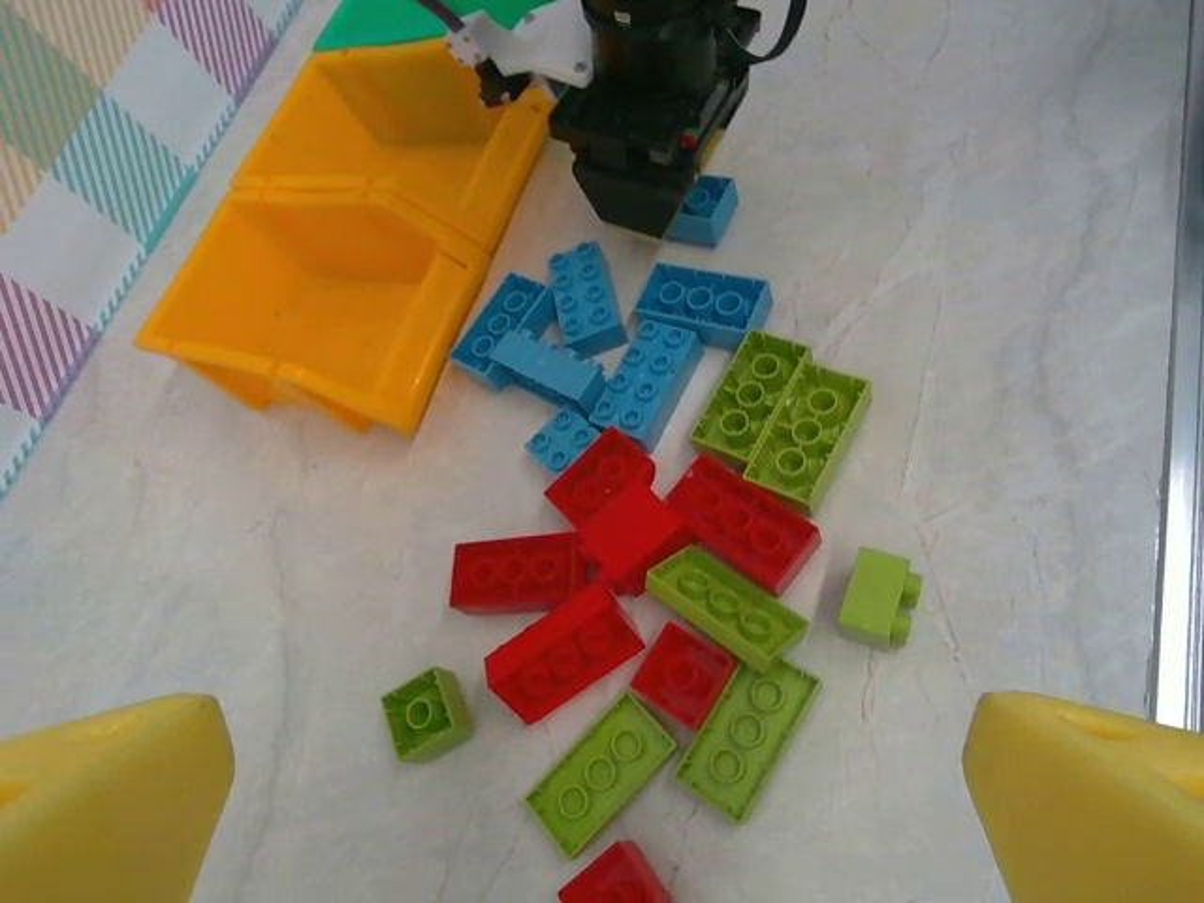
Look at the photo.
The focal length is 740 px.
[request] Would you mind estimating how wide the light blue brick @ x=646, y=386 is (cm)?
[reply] 3.6 centimeters
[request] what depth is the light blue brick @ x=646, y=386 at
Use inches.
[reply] 14.4 inches
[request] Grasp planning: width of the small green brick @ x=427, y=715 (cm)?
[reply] 3.7 centimeters
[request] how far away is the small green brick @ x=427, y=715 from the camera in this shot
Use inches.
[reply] 13.7 inches
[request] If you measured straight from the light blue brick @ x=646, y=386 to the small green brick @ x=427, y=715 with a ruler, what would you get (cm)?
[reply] 18.9 centimeters
